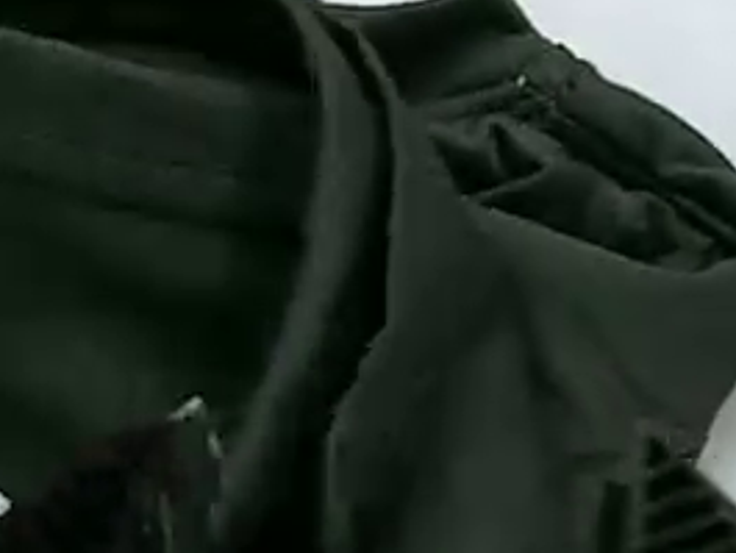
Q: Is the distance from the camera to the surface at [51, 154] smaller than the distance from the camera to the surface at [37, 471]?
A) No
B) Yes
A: B
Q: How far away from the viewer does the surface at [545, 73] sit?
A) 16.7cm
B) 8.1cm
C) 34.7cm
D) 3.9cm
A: A
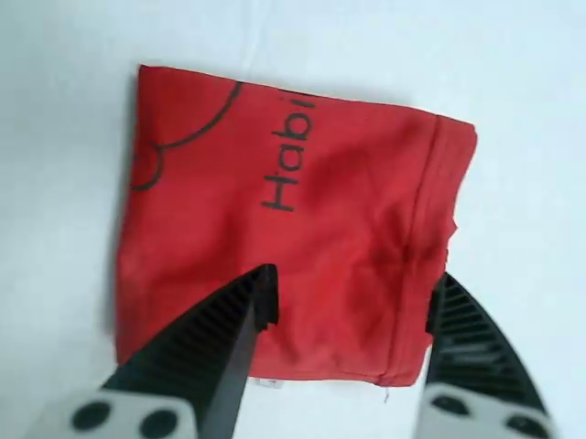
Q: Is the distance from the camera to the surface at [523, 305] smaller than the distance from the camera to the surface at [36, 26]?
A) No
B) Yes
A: A
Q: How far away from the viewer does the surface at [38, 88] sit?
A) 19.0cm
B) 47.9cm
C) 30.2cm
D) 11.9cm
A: A
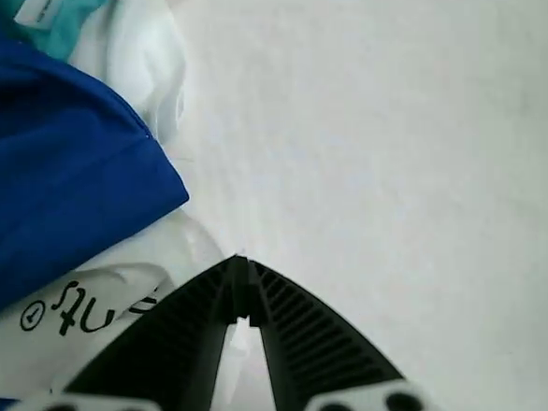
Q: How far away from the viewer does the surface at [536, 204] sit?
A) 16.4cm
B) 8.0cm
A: A
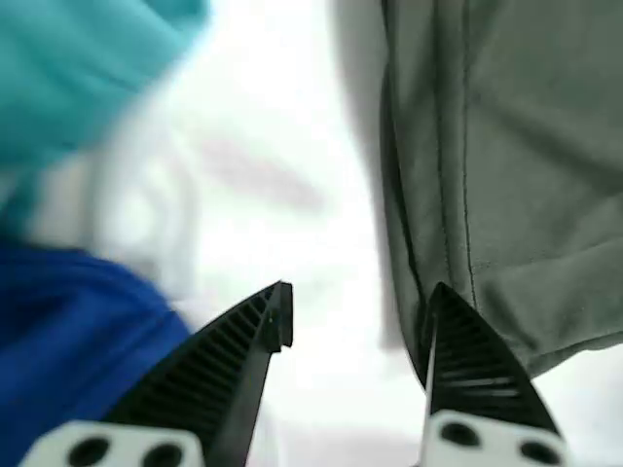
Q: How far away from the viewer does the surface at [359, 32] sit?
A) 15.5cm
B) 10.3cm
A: B
